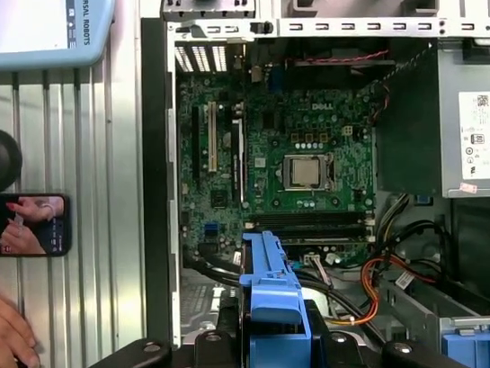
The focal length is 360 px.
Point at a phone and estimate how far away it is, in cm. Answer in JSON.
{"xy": [29, 223], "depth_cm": 44.2}
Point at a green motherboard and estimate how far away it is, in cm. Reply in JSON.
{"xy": [280, 158], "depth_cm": 44.8}
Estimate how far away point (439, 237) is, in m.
0.463
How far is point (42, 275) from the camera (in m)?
0.455
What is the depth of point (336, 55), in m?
0.308
